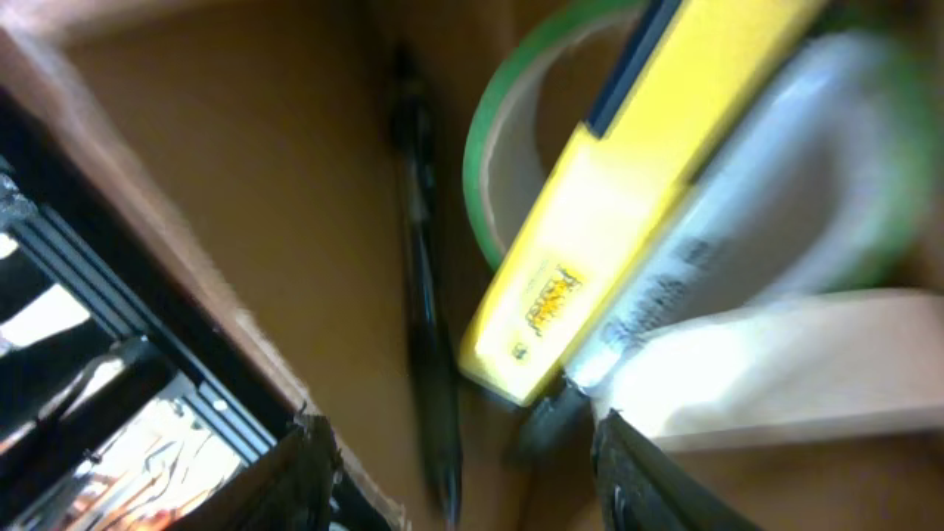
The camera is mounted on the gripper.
From the middle of the image, which direction, right or left, should a sideways sweep go so that it meets the whitish roll @ column 781, row 362 on its way to the border?
Answer: right
If the arm must grab whichever item is horizontally nearer the left edge of the image, which does it take, the green tape roll @ column 494, row 136 or the whitish roll @ column 781, row 362?
Answer: the green tape roll
Splitting the picture with one vertical line so the dark pen @ column 418, row 280 and the yellow marker-like stick @ column 592, row 235 land on different sides, which side gets the dark pen @ column 418, row 280: right or left?
Answer: left
If you crop this photo from the top edge downward, is the green tape roll @ column 494, row 136 the last of the two to be cut away, compared with the yellow marker-like stick @ column 592, row 235?
Answer: no
If every pixel's y is replaced by the image height minus y, which side of the yellow marker-like stick @ column 592, row 235 does the dark pen @ column 418, row 280 land on, left or right?
Answer: left
